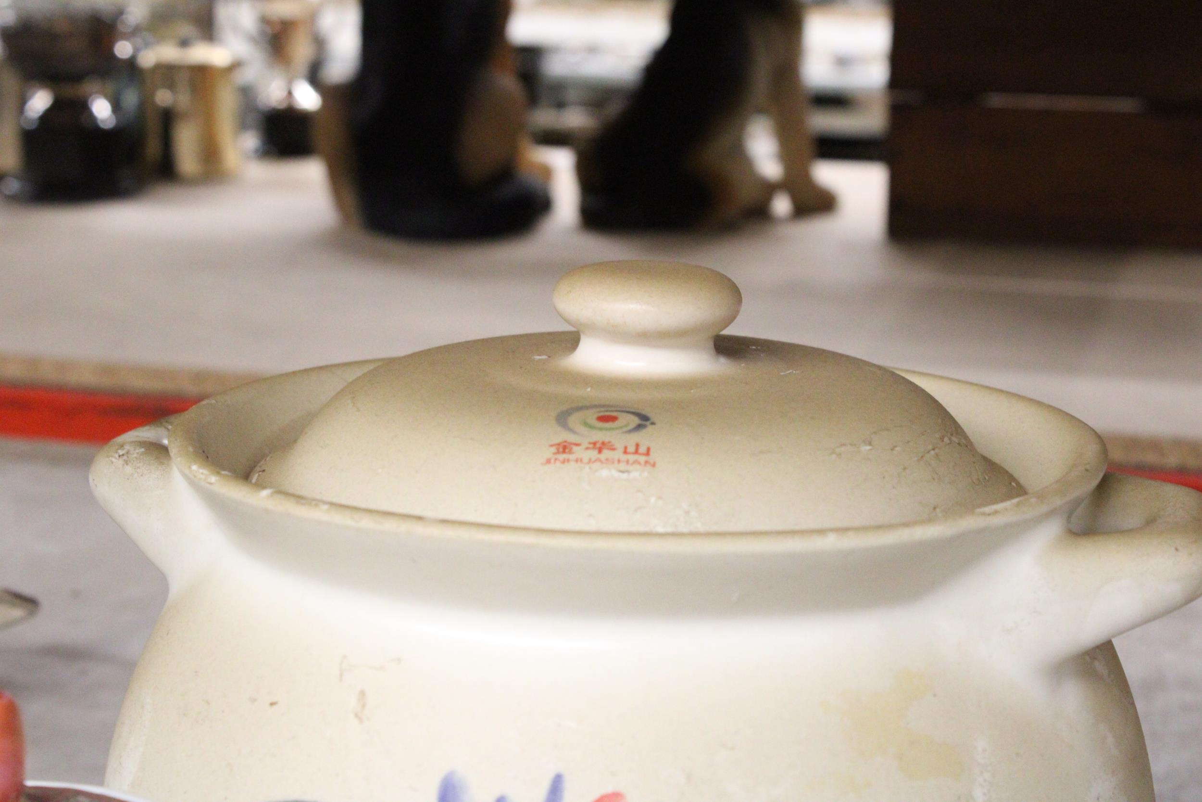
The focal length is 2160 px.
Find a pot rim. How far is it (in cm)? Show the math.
Position in the image: (626, 540)
Endpoints: (172, 461), (1081, 497)
Size in the image = √((1081 - 172)² + (497 - 461)²) = 910 px
True size ≈ 20.8 cm
Depth = focal length × true size / size in the image = 2160 × 20.8 / 910 = 49.4 cm
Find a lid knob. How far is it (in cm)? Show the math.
Position in the image: (645, 316)
Endpoints: (559, 314), (734, 316)
Size in the image = √((734 - 559)² + (316 - 314)²) = 175 px
True size ≈ 4.4 cm
Depth = focal length × true size / size in the image = 2160 × 4.4 / 175 = 54.3 cm
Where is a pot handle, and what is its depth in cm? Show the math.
Position in the image: (153, 502)
Endpoints: (119, 437), (193, 575)
Size in the image = √((193 - 119)² + (575 - 437)²) = 157 px
True size ≈ 4.1 cm
Depth = focal length × true size / size in the image = 2160 × 4.1 / 157 = 56.4 cm
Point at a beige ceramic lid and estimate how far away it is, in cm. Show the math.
Position in the image: (642, 425)
Endpoints: (263, 461), (1020, 490)
Size in the image = √((1020 - 263)² + (490 - 461)²) = 758 px
True size ≈ 18.6 cm
Depth = focal length × true size / size in the image = 2160 × 18.6 / 758 = 53.0 cm
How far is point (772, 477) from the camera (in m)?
0.51
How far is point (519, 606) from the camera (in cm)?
49.5
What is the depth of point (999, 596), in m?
0.52
